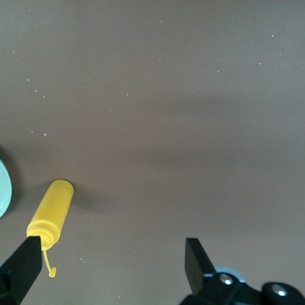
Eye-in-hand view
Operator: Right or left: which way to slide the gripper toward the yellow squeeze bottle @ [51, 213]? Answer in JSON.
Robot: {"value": "left"}
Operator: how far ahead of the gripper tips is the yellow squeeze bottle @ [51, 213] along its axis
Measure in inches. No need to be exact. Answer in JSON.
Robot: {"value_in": 8}
